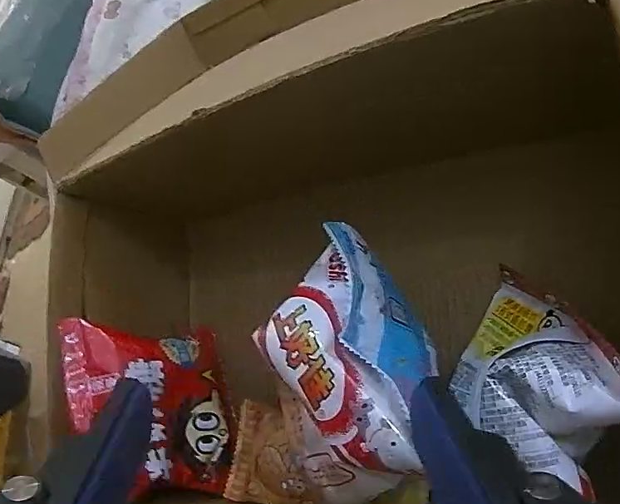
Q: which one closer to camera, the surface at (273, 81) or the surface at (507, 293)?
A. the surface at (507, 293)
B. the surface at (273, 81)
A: B. the surface at (273, 81)
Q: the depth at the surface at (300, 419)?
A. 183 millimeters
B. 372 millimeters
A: A. 183 millimeters
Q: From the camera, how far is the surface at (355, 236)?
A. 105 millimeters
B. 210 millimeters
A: B. 210 millimeters
